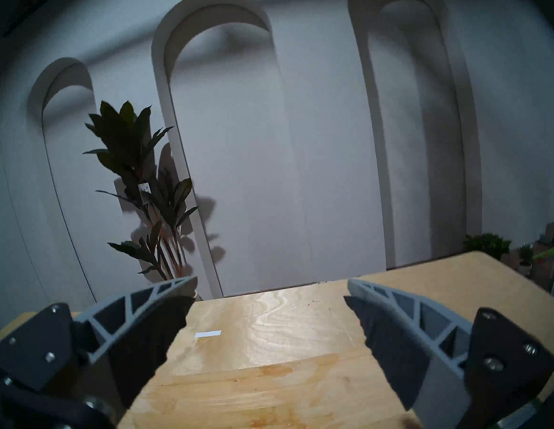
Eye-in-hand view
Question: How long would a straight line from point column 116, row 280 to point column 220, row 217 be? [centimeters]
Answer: 115.3

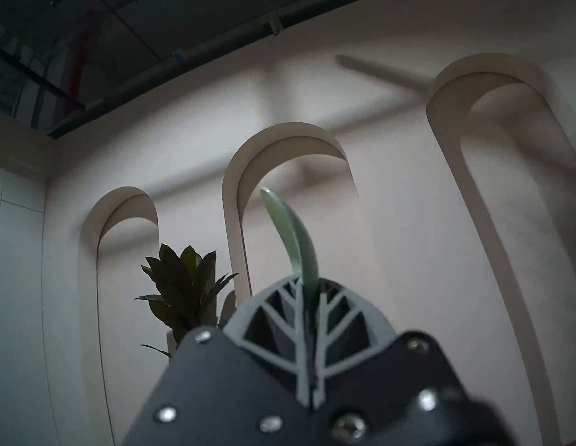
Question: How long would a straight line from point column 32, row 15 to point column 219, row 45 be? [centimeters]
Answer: 213.4

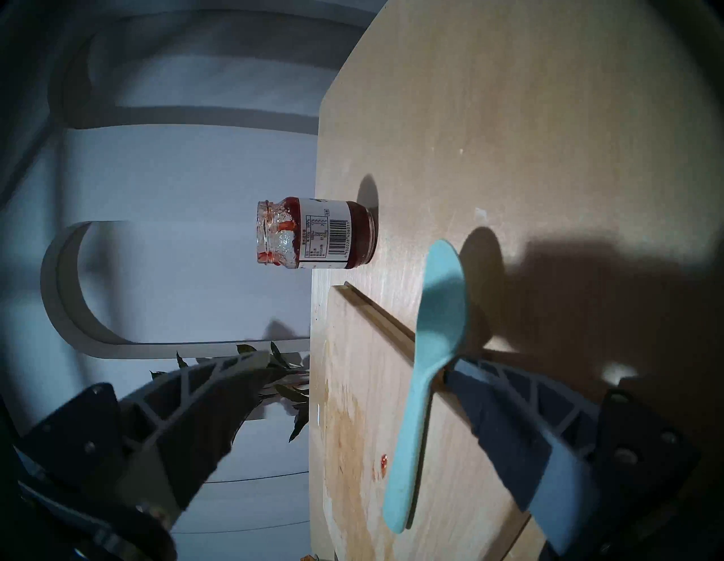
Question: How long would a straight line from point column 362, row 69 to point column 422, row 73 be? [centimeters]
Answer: 13.0

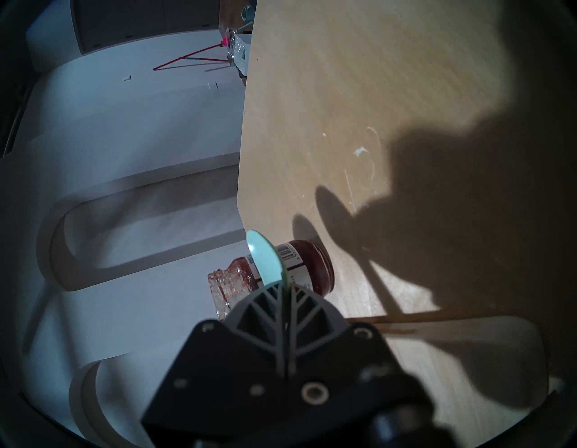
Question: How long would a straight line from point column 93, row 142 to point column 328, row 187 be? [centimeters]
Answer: 240.6

